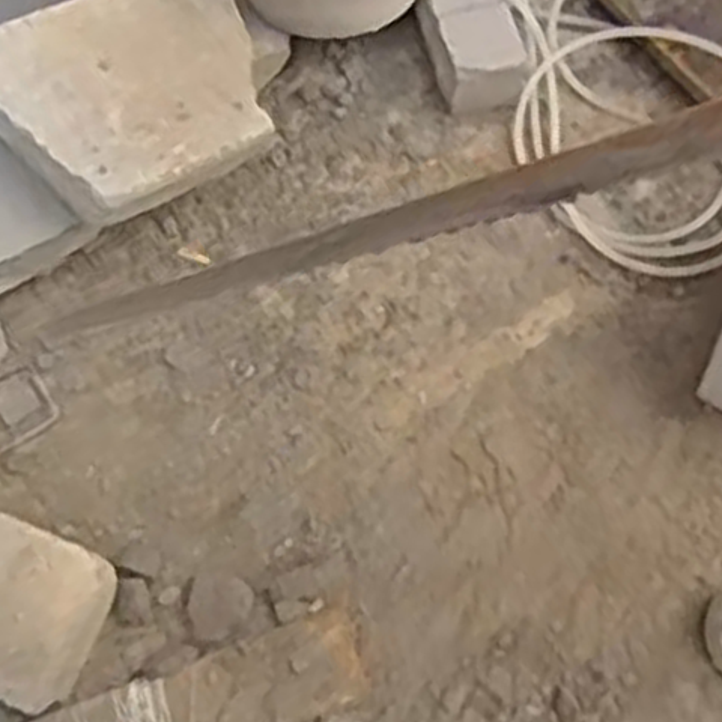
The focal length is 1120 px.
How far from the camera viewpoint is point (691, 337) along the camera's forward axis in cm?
114.2

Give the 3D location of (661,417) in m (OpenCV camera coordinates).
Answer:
(0.288, 0.053, 1.110)

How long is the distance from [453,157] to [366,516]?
41.5cm

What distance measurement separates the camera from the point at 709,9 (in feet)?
4.121

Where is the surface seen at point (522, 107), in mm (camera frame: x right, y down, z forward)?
(178, -280, 1226)

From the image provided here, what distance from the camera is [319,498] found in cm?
105.2

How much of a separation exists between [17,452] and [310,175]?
1.378ft

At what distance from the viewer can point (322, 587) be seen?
0.996 m

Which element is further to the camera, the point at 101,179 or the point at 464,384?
the point at 464,384

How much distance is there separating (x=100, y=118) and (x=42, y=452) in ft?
1.048

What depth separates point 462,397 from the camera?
111.6cm

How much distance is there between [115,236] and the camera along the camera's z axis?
114.6 cm

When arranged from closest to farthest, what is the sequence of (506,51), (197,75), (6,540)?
(6,540) < (197,75) < (506,51)

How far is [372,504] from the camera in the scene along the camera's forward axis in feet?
3.446

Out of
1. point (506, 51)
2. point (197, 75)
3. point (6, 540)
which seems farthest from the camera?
point (506, 51)

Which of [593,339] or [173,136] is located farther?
[593,339]

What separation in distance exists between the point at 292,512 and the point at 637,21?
0.665 m

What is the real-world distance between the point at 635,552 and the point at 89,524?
497 millimetres

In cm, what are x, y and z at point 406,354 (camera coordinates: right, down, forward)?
(4.5, -0.8, 113.0)

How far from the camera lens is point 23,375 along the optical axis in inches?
42.98

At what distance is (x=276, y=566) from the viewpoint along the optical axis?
1.013 meters

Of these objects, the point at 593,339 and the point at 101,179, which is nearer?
the point at 101,179

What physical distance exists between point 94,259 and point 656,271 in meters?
0.578
